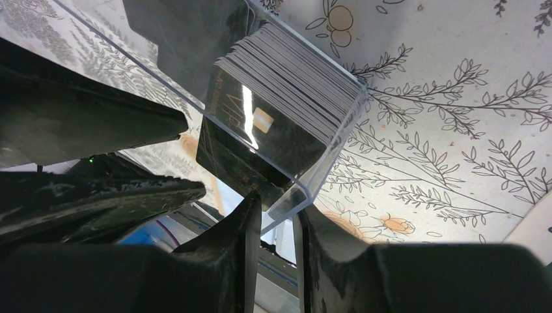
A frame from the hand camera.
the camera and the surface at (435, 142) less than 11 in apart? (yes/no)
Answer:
Yes.
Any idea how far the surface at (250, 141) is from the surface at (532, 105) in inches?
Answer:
4.0 in.
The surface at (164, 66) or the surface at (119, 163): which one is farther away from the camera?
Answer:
The surface at (119, 163).
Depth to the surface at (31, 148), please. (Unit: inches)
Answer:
4.1 in.
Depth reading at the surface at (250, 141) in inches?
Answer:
4.6 in.
